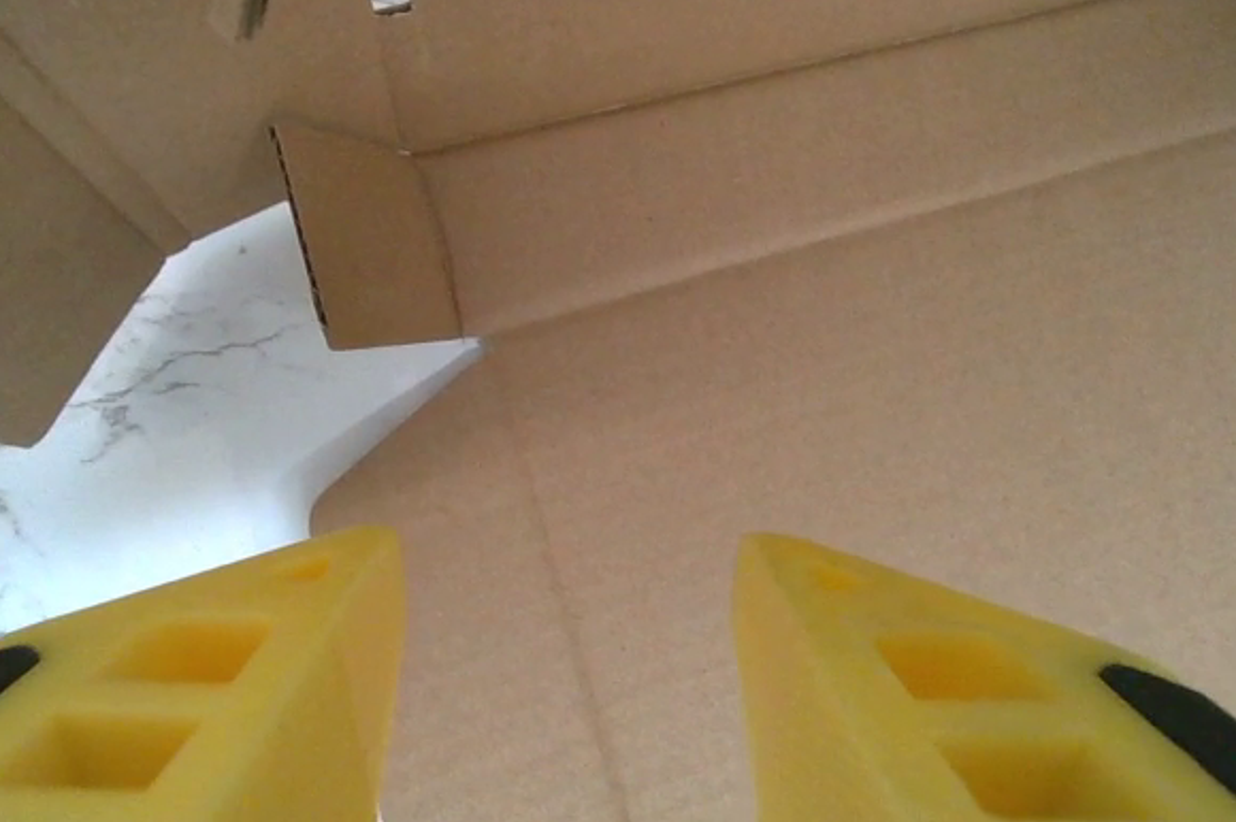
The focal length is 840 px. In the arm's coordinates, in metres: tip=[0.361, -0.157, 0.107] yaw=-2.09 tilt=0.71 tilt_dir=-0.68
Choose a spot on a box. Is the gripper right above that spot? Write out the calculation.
Box: pixel (810, 141)
Going straight down, the gripper lands at: (517, 522)
Error right in the picture ≈ 0.073 m
Error up in the picture ≈ 0.094 m
Picture right, in the arm's axes = (cos(yaw), sin(yaw)) = (cos(-2.09), sin(-2.09)) = (-0.496, -0.868)
Picture up, in the arm's axes = (-sin(yaw), cos(yaw)) = (0.868, -0.496)
Move = error right · picture right + error up · picture up = 0.073 · (-0.496, -0.868) + 0.094 · (0.868, -0.496) = (0.045, -0.110) m
New position = tip + move = (0.361, -0.157) + (0.045, -0.110) = (0.406, -0.267) m
Distance to move = √(0.045² + (-0.110)²) = 0.119 m
Lined up (within 0.02 m)? 0.119 ≥ 0.02, so no
